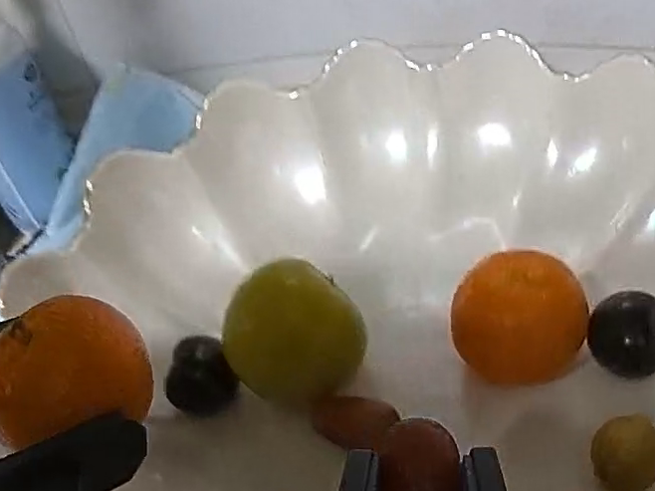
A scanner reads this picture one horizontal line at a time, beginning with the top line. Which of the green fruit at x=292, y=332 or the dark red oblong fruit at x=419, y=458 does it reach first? the green fruit
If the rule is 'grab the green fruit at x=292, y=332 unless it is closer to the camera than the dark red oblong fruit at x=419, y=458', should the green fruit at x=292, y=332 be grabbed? yes
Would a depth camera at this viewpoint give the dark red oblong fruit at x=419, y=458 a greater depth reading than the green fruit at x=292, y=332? no
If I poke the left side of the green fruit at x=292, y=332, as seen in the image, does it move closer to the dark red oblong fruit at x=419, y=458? yes
